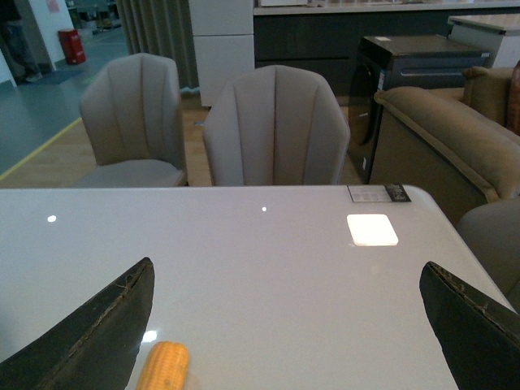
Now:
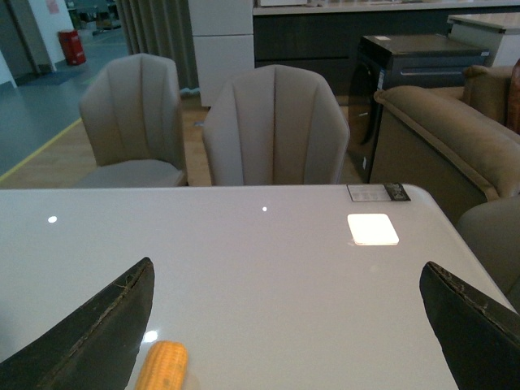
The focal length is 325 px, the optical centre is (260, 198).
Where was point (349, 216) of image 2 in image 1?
[349, 217]
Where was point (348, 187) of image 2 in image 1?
[349, 188]
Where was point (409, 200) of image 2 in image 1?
[409, 201]
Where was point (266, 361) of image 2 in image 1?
[266, 361]
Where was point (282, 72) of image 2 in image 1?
[283, 73]
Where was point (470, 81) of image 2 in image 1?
[471, 82]
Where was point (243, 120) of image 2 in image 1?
[243, 120]
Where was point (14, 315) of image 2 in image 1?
[13, 315]
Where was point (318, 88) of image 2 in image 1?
[318, 88]
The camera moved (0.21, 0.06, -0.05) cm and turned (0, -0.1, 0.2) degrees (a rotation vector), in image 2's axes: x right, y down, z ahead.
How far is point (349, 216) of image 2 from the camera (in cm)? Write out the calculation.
Match in image 1: (349, 217)
Lens distortion: small
With the camera's turn undone = (349, 217) rotated by (0, 0.1, -0.2) degrees = (350, 217)
Disparity in x = 350 - 349 = 1 px, too small to triangulate
Depth ≈ 73.8 cm
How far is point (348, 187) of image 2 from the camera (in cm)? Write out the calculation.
Match in image 1: (349, 188)
Lens distortion: small
With the camera's turn undone = (349, 188) rotated by (0, 0.1, -0.2) degrees = (350, 188)
Disparity in x = 350 - 348 = 2 px, too small to triangulate
Depth ≈ 87.4 cm
